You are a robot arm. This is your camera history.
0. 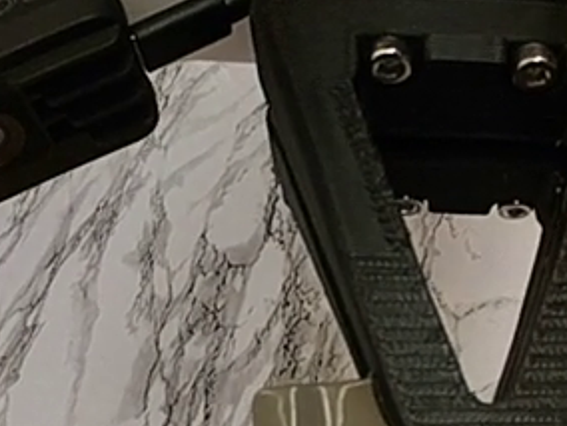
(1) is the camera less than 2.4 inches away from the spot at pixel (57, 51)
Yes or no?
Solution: no
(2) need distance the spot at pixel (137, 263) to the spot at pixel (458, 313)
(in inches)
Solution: 9.1 inches
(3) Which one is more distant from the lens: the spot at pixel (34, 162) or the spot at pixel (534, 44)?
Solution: the spot at pixel (34, 162)
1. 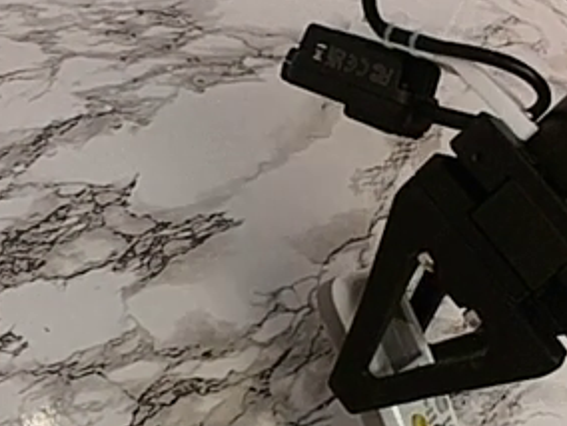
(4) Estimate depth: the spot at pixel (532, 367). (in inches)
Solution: 6.7 inches
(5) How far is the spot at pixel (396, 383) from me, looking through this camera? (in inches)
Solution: 8.1 inches
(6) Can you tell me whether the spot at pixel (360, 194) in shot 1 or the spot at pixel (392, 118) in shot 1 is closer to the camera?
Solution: the spot at pixel (392, 118) in shot 1
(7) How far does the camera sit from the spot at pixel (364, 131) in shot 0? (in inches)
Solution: 3.6 inches
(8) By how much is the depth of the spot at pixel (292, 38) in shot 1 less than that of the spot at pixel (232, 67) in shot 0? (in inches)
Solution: 3.5 inches
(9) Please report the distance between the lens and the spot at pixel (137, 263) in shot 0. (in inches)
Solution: 17.6 inches
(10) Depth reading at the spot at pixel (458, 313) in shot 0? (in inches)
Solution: 11.9 inches
